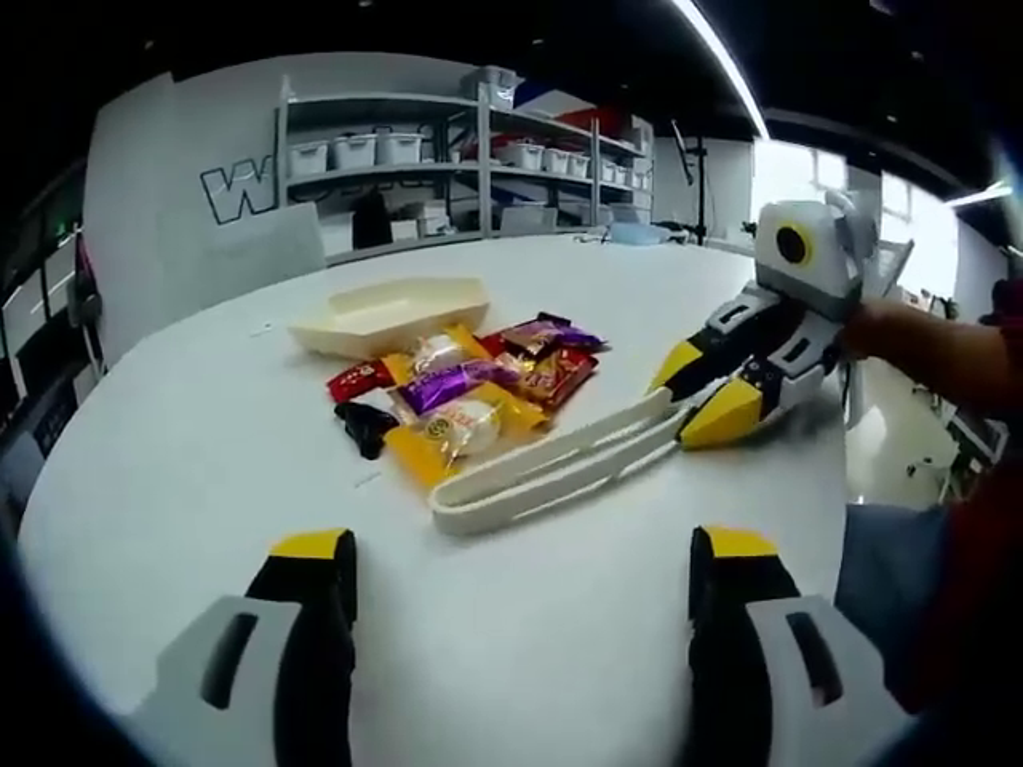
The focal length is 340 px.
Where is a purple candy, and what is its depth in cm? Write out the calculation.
Pixel: (427, 392)
Opposite edges: (405, 400), (505, 368)
Apparent span = √((505 − 405)² + (400 − 368)²) = 105 px
Real span ≈ 6.4 cm
Distance = focal length × real span ÷ apparent span = 340 × 6.4 ÷ 105 = 20.7 cm
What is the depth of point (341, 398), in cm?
20.2
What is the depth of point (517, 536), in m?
0.121
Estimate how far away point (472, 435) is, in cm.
15.5
